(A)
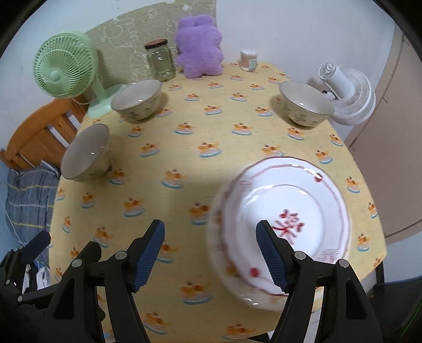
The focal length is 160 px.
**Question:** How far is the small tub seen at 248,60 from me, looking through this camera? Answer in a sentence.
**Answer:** The small tub seen at 248,60 appears at a camera distance of 41.6cm.

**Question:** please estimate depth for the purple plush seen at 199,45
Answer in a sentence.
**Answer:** The range from the camera to the purple plush seen at 199,45 is 35.1cm.

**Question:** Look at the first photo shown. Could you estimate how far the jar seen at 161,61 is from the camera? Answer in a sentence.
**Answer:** The range from the camera to the jar seen at 161,61 is 37.8cm.

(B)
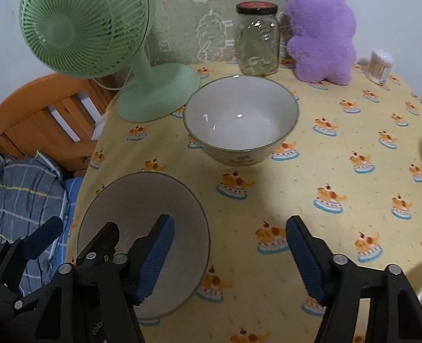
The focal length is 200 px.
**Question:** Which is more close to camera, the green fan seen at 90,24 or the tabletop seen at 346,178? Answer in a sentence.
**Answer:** Depth-wise, of the green fan seen at 90,24 and the tabletop seen at 346,178, the nearer is the green fan.

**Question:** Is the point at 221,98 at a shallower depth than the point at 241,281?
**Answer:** No

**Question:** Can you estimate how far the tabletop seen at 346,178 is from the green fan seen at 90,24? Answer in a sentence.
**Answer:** In the real scene, the green fan seen at 90,24 and the tabletop seen at 346,178 are separated by 36.3cm, point to point.

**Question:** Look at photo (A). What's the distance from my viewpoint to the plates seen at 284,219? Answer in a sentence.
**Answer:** The distance between the lens and the plates seen at 284,219 is 19.9cm.

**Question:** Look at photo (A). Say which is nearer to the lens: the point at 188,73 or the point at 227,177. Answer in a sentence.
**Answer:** Comparing the point at 188,73 with the point at 227,177, the nearer to the camera is the point at 227,177.

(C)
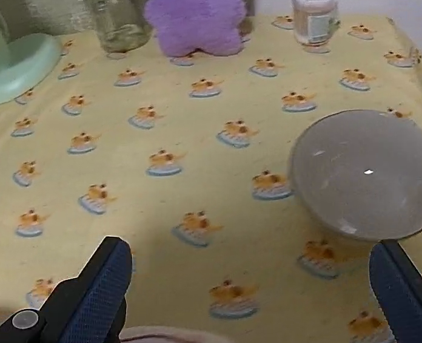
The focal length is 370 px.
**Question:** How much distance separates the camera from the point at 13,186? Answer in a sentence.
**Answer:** Seen from the camera, the point at 13,186 lies at a depth of 42.2cm.

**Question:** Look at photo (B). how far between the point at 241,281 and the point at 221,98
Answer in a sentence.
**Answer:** Taking depth into account, the point at 241,281 and the point at 221,98 are 22.0cm apart.

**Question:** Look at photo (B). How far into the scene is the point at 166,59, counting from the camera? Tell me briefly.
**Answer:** The depth of the point at 166,59 is 41.9cm.

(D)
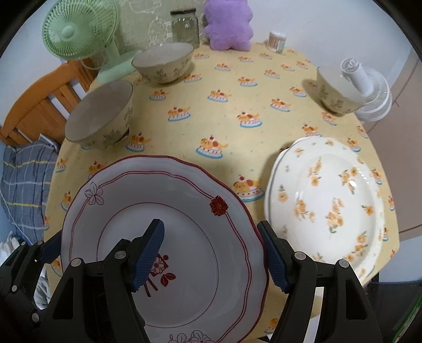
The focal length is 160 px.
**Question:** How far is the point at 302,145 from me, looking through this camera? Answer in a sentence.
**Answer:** Looking through the camera, the point at 302,145 is about 18.0cm away.

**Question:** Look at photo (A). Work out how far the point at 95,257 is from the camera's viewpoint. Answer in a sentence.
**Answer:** The estimated depth of the point at 95,257 from the camera is 10.9cm.

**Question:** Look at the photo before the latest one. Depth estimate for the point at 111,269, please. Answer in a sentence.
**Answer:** From where the picture was taken, the point at 111,269 is about 10.5cm away.

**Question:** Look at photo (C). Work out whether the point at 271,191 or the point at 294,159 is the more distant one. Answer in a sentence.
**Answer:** From the camera's viewpoint, the farther of the point at 271,191 and the point at 294,159 is the point at 271,191.

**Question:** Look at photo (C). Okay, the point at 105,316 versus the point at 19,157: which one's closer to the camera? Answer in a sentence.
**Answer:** Between the point at 105,316 and the point at 19,157, the lens is nearest to the point at 105,316.

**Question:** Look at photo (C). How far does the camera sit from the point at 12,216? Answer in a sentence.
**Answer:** Seen from the camera, the point at 12,216 lies at a depth of 39.4cm.

